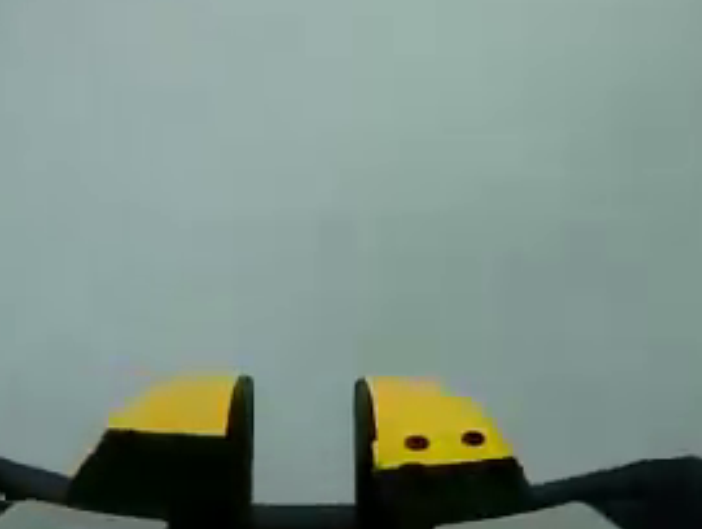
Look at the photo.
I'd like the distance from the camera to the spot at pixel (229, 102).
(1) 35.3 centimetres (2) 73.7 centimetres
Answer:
(2)
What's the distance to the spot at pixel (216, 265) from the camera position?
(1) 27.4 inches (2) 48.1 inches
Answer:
(1)
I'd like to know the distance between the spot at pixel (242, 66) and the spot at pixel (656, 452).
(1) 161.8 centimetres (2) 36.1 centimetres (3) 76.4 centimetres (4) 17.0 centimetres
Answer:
(3)
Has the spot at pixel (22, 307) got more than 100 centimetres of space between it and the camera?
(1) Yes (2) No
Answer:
(2)
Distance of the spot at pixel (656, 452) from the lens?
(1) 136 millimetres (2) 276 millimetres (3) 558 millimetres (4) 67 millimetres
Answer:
(3)
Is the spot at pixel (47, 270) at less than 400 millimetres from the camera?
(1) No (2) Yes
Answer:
(1)
